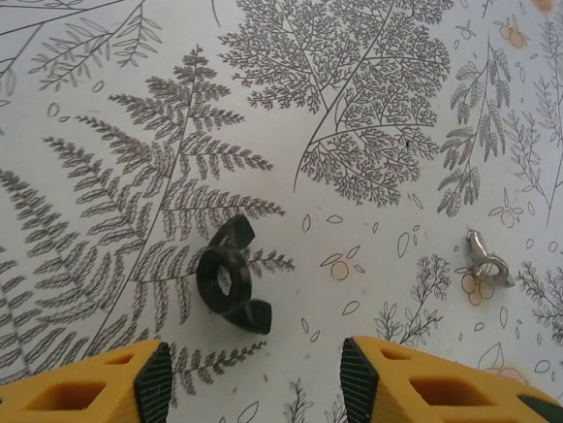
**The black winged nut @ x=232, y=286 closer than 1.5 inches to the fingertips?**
yes

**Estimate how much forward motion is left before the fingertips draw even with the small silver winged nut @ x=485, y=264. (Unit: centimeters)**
6.6

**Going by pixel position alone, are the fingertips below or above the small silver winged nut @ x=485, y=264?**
below

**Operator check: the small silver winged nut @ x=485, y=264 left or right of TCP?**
right

